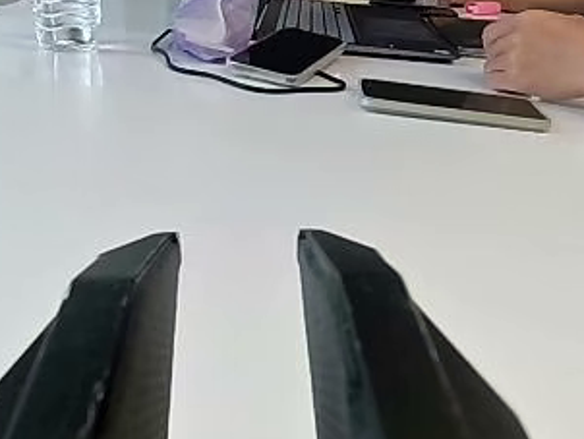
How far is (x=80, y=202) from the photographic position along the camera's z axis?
12.87 inches

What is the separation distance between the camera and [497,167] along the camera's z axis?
17.82 inches

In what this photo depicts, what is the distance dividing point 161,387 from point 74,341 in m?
0.019

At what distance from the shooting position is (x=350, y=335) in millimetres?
68

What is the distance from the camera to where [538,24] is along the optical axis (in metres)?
0.586

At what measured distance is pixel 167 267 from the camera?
0.089 meters

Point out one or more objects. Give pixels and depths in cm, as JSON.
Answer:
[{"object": "phone", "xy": [453, 105], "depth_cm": 54.1}]

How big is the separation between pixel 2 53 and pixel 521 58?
1.680ft

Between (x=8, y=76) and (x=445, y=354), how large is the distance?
0.539 m

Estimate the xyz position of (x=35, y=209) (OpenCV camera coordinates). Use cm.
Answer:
(-14.2, -0.5, 31.4)

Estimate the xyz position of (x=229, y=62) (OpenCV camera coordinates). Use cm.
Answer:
(-6.4, -15.7, 58.2)

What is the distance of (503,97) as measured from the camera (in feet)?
1.904

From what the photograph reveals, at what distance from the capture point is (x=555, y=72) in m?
0.581

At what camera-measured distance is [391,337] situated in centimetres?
6.7
